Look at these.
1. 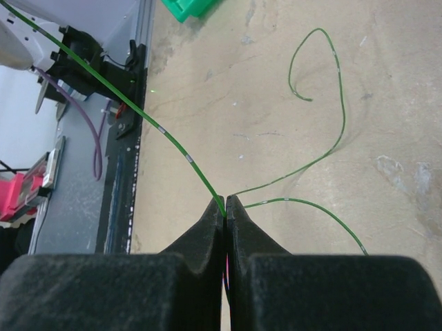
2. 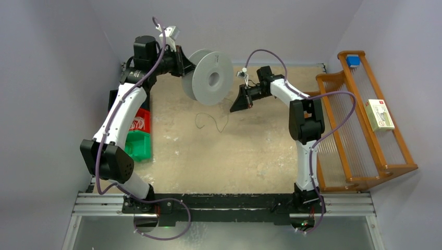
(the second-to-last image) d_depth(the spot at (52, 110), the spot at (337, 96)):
259.7 cm
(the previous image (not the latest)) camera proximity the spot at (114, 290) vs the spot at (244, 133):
the spot at (114, 290)
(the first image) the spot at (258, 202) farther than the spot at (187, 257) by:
21.5 cm
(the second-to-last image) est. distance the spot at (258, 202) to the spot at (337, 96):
12.0 cm
